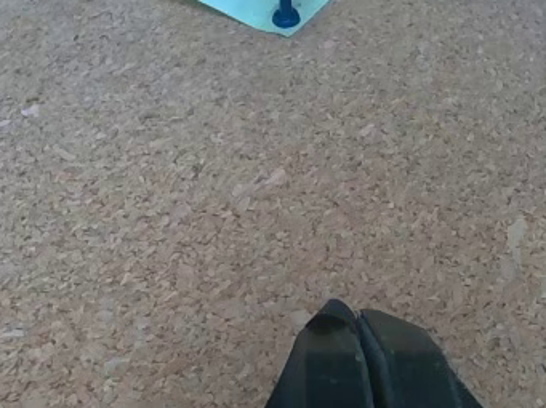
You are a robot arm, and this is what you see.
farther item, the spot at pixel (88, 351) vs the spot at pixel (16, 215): the spot at pixel (16, 215)
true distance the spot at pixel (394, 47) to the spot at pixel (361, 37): 1 cm
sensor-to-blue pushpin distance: 18 cm
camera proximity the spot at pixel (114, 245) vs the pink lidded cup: can't see any pink lidded cup
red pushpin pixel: not in the image
